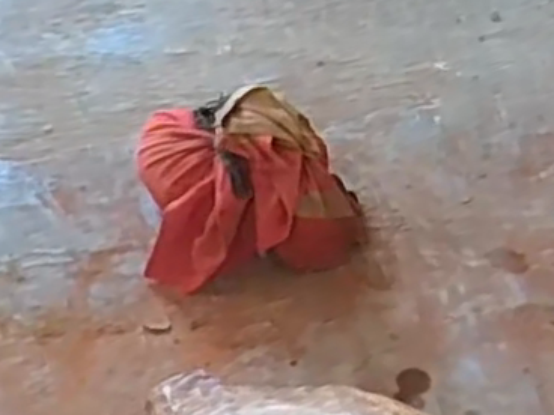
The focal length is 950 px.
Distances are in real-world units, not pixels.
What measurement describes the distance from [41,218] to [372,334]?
0.343 metres

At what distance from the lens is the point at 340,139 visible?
100.7 centimetres

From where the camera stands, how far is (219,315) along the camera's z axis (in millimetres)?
857

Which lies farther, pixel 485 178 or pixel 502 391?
pixel 485 178

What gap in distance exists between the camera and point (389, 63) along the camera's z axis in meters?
1.101

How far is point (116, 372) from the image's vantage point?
825 millimetres

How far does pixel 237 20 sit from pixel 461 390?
57.1cm

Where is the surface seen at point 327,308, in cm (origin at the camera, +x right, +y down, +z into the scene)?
(4.5, 9.0, 84.5)

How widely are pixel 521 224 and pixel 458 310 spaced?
0.129 m

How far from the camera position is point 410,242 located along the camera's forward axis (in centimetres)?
91.0

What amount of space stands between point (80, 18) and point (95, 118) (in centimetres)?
18.4

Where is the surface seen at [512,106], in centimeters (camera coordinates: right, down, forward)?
(26.2, -11.3, 104.1)

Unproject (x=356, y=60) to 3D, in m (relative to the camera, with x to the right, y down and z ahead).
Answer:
(0.093, -0.171, 1.110)

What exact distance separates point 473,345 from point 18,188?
47.2 cm

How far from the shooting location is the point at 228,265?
87.5 centimetres

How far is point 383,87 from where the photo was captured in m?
1.068

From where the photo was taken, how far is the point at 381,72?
1089mm

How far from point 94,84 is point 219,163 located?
293 millimetres

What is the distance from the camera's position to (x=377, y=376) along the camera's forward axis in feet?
2.618
